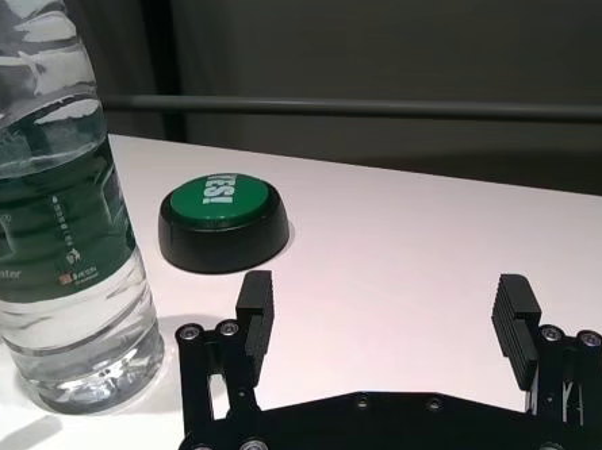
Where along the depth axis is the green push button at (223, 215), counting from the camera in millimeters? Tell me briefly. 332 mm, roughly.
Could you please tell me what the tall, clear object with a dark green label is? A water bottle
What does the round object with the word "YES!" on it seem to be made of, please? Plastic
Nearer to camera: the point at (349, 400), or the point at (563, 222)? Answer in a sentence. Pretty sure it's the point at (349, 400).
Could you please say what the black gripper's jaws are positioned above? A white table surface
